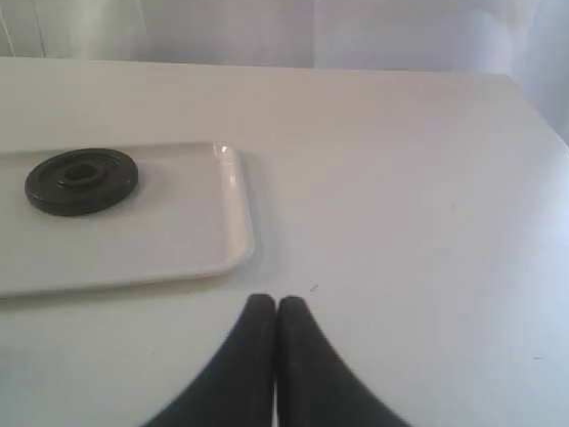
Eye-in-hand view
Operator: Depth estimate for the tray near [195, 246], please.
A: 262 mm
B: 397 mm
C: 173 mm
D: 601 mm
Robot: B: 397 mm
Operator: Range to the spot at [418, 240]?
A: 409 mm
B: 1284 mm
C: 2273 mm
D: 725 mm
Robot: A: 409 mm
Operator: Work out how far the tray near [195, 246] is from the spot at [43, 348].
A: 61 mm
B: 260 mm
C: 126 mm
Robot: C: 126 mm
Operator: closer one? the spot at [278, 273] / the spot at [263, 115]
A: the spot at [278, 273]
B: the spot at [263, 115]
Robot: A: the spot at [278, 273]
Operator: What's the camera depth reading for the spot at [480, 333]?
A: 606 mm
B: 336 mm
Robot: B: 336 mm
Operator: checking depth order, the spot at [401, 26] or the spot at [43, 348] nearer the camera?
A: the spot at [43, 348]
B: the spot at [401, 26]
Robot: A: the spot at [43, 348]
